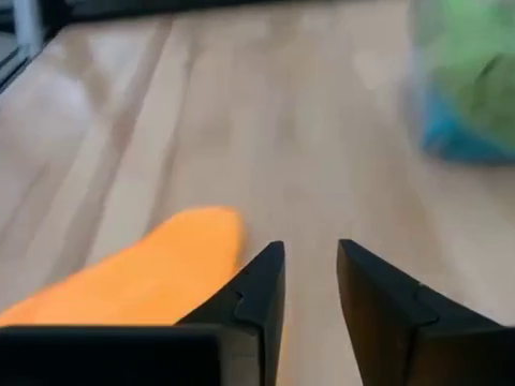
**Is the orange towel seen at (147, 272) leftward or rightward of the gripper? Tell me briefly.**
Should be left.

**Is the bin seen at (500, 86) leftward or rightward of the gripper? Tell me briefly.**
Should be right.

**How far does the TCP still need to travel forward to reach the level of the orange towel seen at (147, 272)? Tell me briefly.**
Roughly 8.6 cm ahead of the tips.

